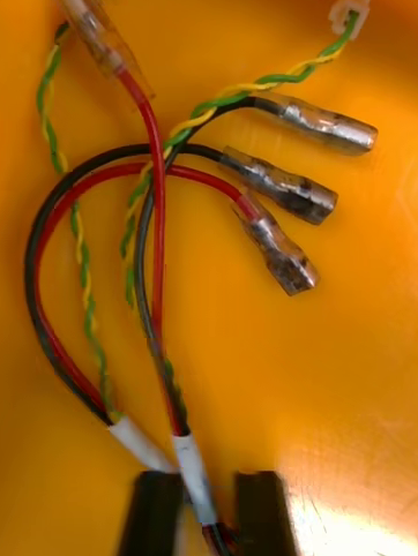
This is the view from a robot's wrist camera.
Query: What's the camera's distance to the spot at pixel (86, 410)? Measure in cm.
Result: ~9.9 cm
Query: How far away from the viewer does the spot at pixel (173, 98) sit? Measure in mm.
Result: ~81 mm
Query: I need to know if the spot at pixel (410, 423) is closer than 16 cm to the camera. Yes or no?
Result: yes
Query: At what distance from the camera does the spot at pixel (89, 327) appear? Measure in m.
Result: ~0.094 m
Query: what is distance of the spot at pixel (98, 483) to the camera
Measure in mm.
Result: ~105 mm
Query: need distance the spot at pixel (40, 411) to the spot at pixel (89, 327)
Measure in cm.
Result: ~2.3 cm
